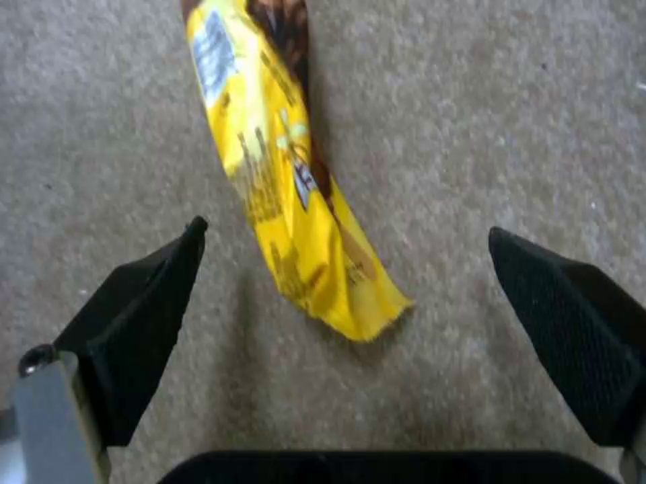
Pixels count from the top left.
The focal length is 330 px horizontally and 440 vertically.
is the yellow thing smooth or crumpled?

crumpled and creased

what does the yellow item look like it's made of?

it looks like thin, flexible plastic packaging.

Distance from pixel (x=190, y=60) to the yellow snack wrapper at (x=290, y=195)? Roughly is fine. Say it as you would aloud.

twelve centimetres

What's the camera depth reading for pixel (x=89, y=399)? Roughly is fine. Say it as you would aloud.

seven centimetres

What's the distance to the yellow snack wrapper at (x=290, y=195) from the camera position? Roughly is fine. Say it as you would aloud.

eleven centimetres

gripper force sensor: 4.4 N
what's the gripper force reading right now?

the gripper force sensor reads 4.4 N.

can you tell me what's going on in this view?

a crumpled yellow and brown wrapper is lying on a speckled greyish-brown floor. two black gripper fingers reach in from the left and right, with the wrapper's lower end between them.

